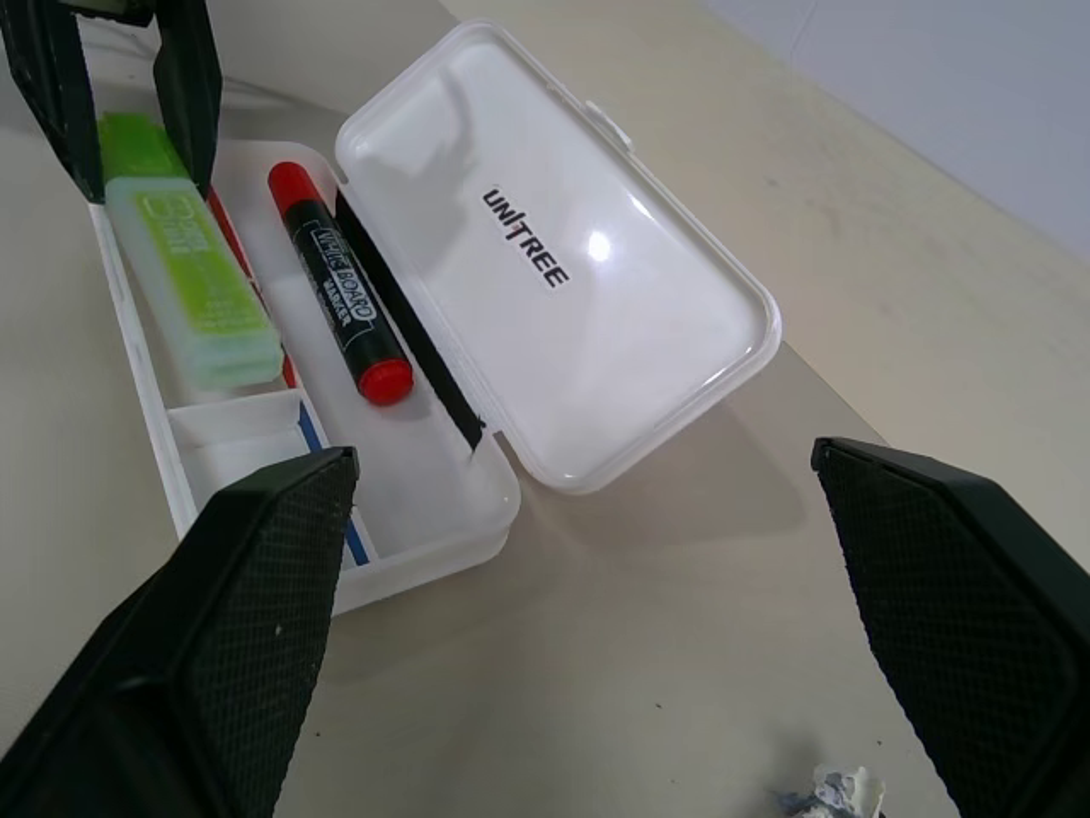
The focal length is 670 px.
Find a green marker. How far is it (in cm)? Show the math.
Pixel: (222, 336)
Edges: (137, 275), (218, 231)
Size in the image = sqrt((218 - 137)^2 + (275 - 231)^2) = 92 px
Physical size ≈ 2.5 cm
Depth = focal length * physical size / size in the image = 670 * 2.5 / 92 = 18.2 cm
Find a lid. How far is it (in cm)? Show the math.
Pixel: (585, 311)
Edges: (437, 343), (642, 169)
Size in the image = sqrt((642 - 437)^2 + (343 - 169)^2) = 269 px
Physical size ≈ 9.0 cm
Depth = focal length * physical size / size in the image = 670 * 9.0 / 269 = 22.4 cm
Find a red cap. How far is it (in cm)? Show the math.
Pixel: (384, 384)
Edges: (358, 382), (413, 382)
Size in the image = 413 - 358 = 55 px
Physical size ≈ 1.8 cm
Depth = focal length * physical size / size in the image = 670 * 1.8 / 55 = 21.9 cm
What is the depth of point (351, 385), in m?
0.240
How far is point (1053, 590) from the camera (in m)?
0.061
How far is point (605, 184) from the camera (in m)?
0.225
